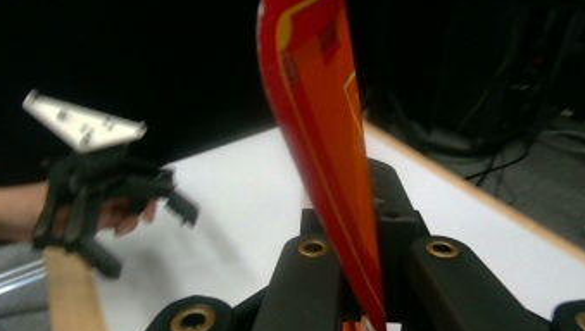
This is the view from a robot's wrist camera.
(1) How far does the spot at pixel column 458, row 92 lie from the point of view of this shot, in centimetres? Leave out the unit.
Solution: 156.7
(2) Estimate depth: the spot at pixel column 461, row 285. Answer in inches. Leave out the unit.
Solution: 2.3
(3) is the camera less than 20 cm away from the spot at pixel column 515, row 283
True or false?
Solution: false
